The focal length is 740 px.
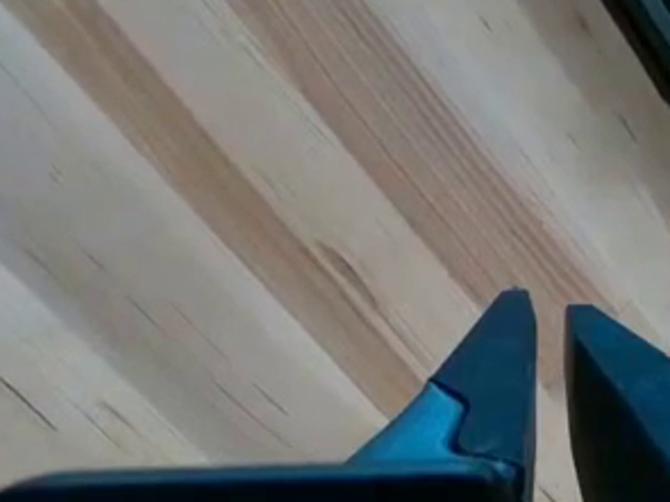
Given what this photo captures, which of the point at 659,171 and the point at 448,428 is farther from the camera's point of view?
the point at 659,171

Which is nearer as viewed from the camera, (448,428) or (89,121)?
(448,428)

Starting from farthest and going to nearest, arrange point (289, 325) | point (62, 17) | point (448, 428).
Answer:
1. point (289, 325)
2. point (62, 17)
3. point (448, 428)

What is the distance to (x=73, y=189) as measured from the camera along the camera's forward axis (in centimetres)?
21.2

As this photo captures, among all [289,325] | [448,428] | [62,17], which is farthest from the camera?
[289,325]

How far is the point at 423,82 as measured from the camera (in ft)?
0.733

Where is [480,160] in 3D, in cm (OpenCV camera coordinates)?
(4.6, -2.9, 23.0)

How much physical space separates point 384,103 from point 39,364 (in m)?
0.117

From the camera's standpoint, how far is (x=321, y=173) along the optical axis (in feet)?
0.730

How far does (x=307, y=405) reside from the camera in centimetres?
23.2

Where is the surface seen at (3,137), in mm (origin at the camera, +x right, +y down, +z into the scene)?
(-82, -29, 208)

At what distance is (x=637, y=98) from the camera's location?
236 mm

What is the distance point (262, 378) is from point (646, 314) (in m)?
0.132

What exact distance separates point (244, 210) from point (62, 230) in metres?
0.046

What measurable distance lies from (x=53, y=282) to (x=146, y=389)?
0.038 metres

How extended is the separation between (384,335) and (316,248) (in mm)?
35

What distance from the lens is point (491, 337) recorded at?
0.088 metres

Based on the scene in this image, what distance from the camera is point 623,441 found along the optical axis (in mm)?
73

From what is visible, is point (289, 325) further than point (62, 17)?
Yes

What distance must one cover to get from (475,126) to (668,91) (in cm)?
7.3

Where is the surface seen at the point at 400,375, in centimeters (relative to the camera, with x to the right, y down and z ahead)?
(2.1, 3.9, 23.6)

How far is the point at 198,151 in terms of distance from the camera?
0.216 m

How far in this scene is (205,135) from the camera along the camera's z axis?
8.49 inches
